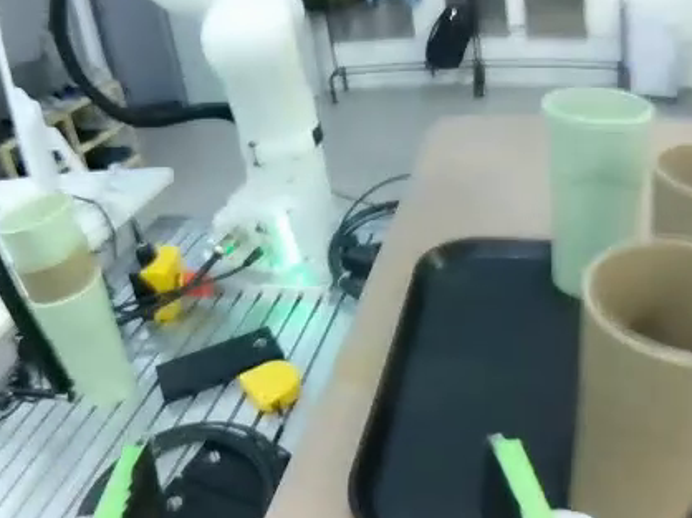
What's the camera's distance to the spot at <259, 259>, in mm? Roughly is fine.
817 mm
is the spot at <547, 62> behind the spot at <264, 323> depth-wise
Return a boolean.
True
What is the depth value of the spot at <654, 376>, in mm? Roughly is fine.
191 mm
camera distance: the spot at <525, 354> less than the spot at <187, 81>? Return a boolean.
True
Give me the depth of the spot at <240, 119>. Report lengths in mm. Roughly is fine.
758 mm
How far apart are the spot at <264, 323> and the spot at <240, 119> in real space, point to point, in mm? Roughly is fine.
266 mm
